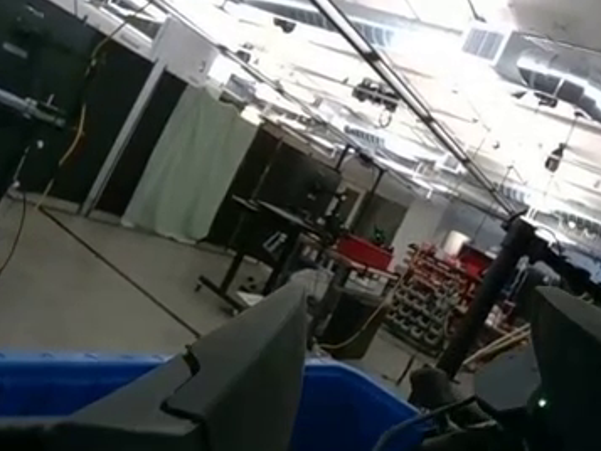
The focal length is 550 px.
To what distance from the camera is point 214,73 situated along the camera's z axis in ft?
18.744

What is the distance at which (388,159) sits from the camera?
227.94 inches

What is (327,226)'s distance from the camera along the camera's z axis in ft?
16.047

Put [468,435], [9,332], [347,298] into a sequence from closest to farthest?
1. [468,435]
2. [9,332]
3. [347,298]

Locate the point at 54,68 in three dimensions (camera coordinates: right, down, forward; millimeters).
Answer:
(-1308, -850, 3098)

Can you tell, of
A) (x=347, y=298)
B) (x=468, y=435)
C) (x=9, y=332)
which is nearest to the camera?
(x=468, y=435)

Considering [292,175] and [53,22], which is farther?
[292,175]

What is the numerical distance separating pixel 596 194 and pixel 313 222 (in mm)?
2859

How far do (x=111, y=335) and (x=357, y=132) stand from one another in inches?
136.41

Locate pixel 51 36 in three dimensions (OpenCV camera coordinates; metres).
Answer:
(-1.314, -1.013, 3.067)

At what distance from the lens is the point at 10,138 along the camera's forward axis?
3.195 metres

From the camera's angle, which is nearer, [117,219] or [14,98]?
[14,98]

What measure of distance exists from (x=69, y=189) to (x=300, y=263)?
85.56 inches

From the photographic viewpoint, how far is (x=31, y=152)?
312.6 centimetres

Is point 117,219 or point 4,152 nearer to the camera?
point 4,152

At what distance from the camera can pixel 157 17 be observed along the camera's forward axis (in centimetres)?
536.7

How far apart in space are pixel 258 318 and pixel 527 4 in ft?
12.775

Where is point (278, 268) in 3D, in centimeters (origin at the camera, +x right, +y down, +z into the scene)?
(-17.3, 37.5, 486.0)

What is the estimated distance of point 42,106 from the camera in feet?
10.164

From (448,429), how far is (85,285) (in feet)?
11.960

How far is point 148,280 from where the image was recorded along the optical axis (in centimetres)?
441.3

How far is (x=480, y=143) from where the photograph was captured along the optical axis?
5488 mm

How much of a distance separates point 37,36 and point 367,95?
10.814ft
